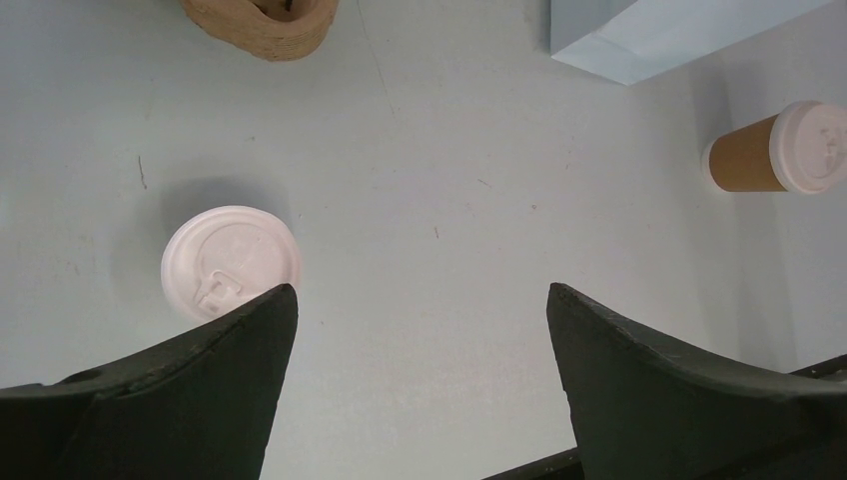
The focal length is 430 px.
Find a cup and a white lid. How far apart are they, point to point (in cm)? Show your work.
Cup: at (780, 155), depth ≈ 39.9 cm
White lid: at (231, 257), depth ≈ 31.5 cm
Gap across the image ≈ 48.5 cm
Depth gap = 39.9 − 31.5 = 8.4 cm
Straight-line distance = √(gap across the image² + depth gap²) = √(48.5² + 8.4²) = 49.2 cm
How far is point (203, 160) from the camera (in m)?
0.336
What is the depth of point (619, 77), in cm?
44.7
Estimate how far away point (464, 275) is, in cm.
40.1
